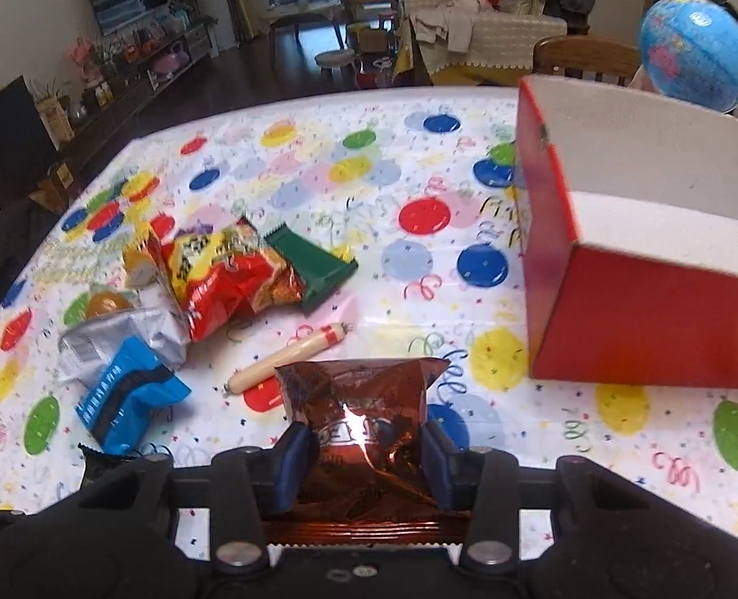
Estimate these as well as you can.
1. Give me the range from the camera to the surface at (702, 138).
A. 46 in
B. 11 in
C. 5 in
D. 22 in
B
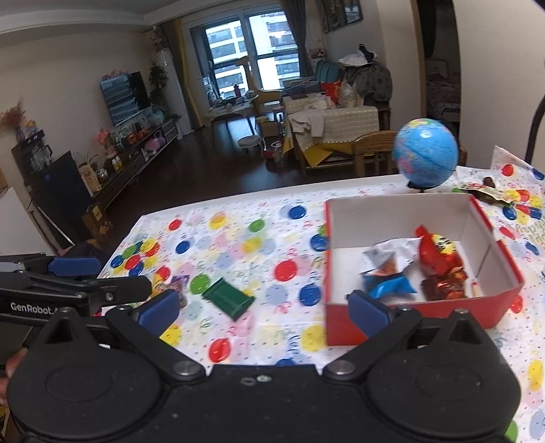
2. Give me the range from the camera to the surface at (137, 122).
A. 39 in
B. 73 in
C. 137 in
C
